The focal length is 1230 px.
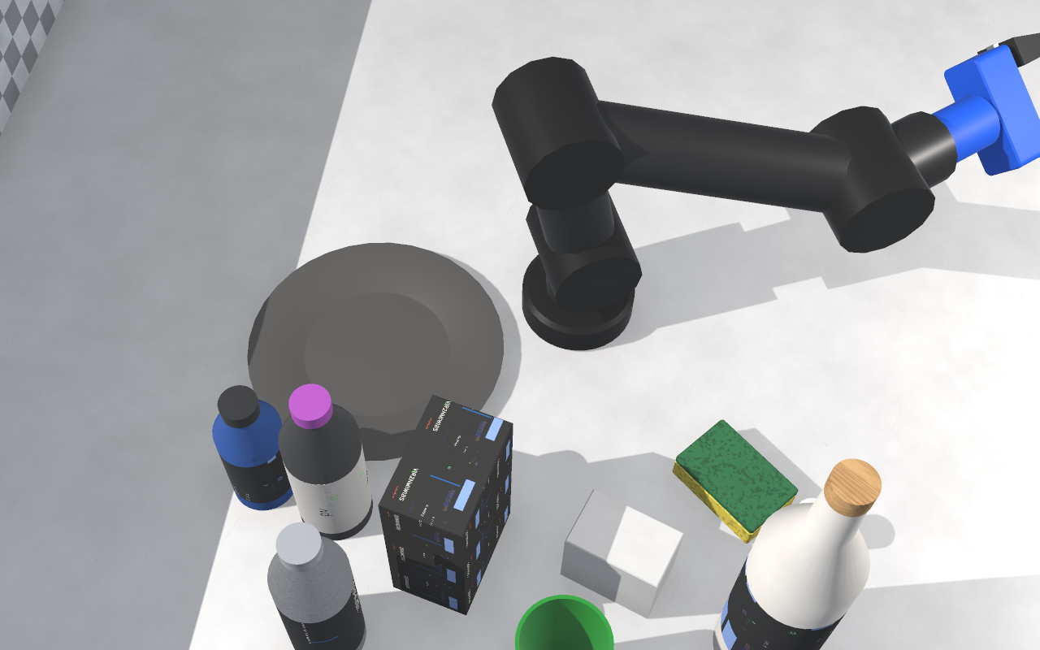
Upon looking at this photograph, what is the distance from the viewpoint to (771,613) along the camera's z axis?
83.1 cm

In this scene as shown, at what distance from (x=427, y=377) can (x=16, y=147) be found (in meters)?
0.496

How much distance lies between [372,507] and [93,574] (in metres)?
0.230

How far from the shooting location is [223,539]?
1014 millimetres

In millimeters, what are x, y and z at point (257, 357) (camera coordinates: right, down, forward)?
(-233, 28, 1092)

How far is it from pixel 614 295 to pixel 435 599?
298 mm

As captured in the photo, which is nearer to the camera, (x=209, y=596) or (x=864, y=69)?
(x=209, y=596)

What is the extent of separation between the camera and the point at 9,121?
1.251 m

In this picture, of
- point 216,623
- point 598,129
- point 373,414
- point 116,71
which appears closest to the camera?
point 598,129

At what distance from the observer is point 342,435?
90.6cm

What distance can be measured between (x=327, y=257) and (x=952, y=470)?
0.590 m

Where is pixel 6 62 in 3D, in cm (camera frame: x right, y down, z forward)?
(-51.4, -26.2, 123.4)

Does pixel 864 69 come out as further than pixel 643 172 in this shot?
Yes

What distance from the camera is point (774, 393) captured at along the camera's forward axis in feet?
3.606

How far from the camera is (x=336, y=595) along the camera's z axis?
2.795ft

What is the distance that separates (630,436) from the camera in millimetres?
1073

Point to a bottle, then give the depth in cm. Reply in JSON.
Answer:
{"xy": [315, 591], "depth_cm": 83.9}

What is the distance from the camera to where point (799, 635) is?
841mm
